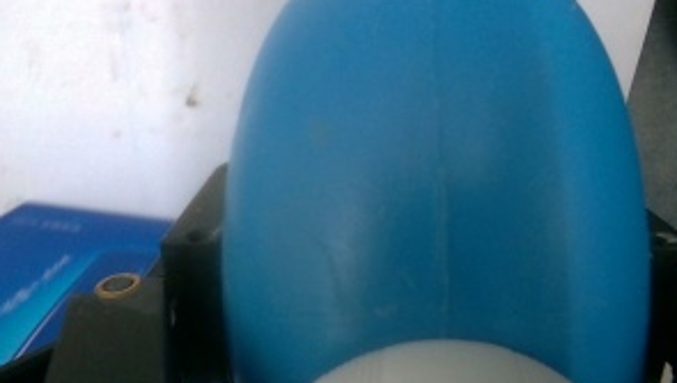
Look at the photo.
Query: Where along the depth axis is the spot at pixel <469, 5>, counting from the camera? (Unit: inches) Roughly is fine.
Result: 3 inches.
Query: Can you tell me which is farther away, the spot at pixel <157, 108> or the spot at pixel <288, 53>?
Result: The spot at pixel <157, 108>.
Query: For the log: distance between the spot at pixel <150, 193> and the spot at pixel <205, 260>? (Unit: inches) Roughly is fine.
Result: 11 inches.
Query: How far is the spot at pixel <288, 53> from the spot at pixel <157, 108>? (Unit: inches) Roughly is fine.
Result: 10 inches.
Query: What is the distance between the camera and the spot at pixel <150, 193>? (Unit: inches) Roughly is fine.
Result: 13 inches.
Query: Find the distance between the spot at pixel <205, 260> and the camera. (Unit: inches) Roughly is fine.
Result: 3 inches.
